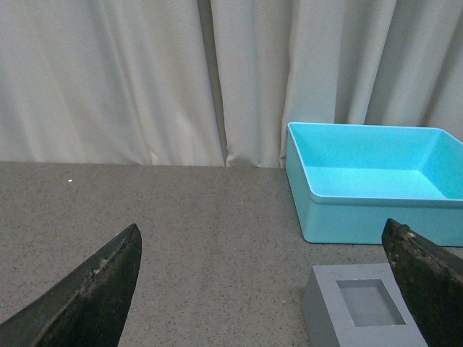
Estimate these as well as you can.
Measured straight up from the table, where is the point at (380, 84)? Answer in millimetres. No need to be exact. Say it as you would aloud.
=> one hundred eighty-two millimetres
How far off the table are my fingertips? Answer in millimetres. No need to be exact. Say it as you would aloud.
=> two hundred fifty-nine millimetres
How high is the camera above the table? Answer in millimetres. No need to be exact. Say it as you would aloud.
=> three hundred thirty-two millimetres
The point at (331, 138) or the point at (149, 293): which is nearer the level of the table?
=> the point at (149, 293)
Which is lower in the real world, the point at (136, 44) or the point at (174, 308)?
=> the point at (174, 308)
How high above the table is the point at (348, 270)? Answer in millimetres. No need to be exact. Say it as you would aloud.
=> eighty-two millimetres
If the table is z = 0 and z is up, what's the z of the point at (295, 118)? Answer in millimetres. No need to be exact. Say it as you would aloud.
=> one hundred sixteen millimetres
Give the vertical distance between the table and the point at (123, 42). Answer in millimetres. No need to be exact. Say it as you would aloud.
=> two hundred forty-eight millimetres
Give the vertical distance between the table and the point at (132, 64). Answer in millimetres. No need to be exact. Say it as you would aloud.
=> two hundred twelve millimetres
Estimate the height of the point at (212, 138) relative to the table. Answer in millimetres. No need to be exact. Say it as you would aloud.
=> seventy-one millimetres
